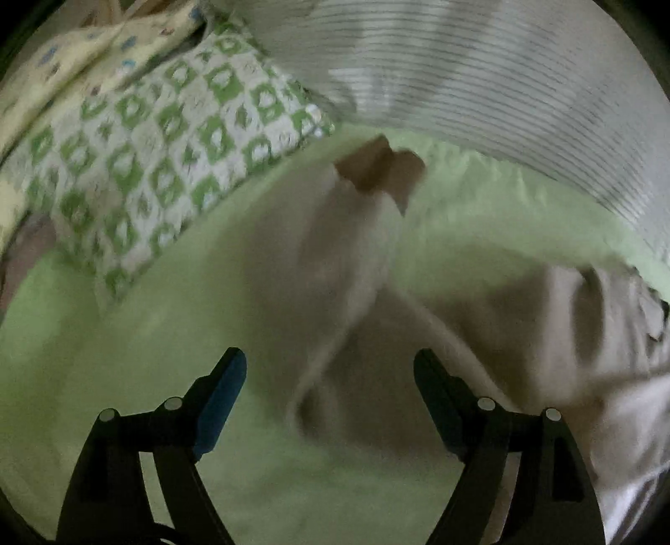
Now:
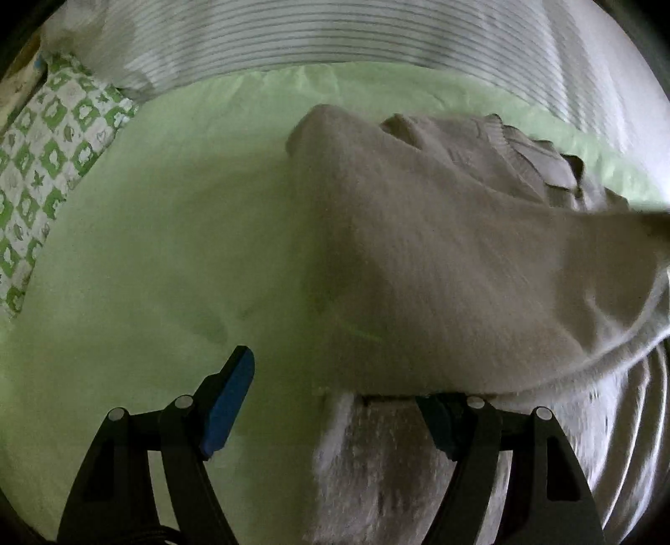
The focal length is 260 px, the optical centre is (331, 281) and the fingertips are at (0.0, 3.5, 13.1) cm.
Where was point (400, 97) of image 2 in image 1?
[583, 232]
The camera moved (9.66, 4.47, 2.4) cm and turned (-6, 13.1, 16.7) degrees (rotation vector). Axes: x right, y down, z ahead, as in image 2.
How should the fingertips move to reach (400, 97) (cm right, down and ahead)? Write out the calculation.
In image 1: (583, 232)
Lens distortion: too large to triangulate
Depth ≈ 22.3 cm
Right of the camera ≈ 7.5 cm
Down from the camera ≈ -20.1 cm
Offset = (right, down, depth) - fingertips = (7.5, -20.1, 22.3) - (0.0, 3.5, 13.1) = (7.5, -23.6, 9.2) cm
If I closed now, would that point be between the fingertips? no
